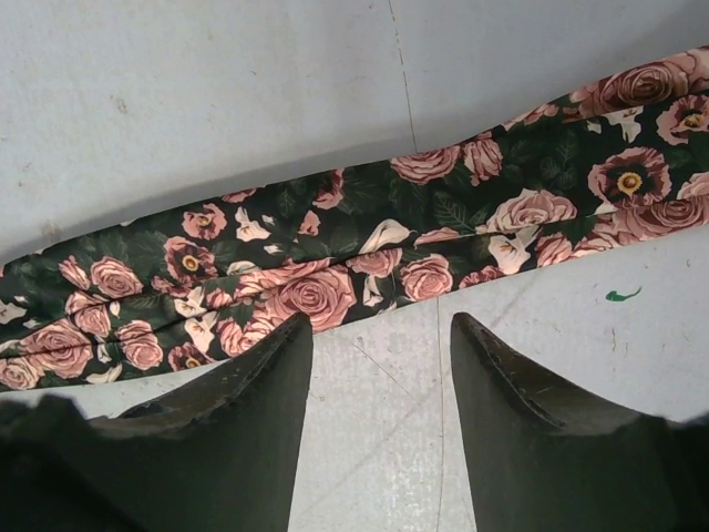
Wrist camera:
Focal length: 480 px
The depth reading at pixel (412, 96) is 6.5 inches.
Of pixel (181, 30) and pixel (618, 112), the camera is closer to pixel (618, 112).
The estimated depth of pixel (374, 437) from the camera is 8.6 inches.
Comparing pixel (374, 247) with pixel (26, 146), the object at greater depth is pixel (26, 146).
